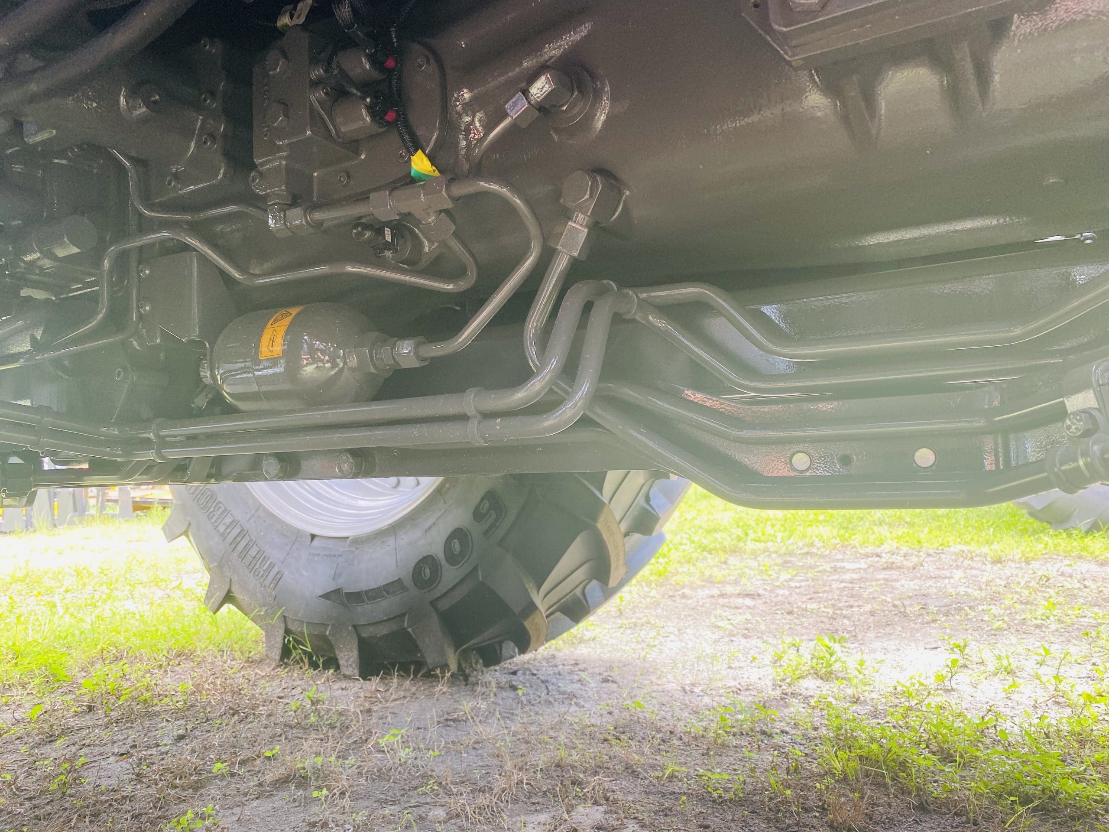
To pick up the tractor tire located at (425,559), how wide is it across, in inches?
18.0 inches
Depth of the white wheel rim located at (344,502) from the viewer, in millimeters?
2981 millimeters
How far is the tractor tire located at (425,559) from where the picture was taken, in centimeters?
249.2 centimeters
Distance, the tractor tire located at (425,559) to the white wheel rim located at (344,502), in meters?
0.577 meters
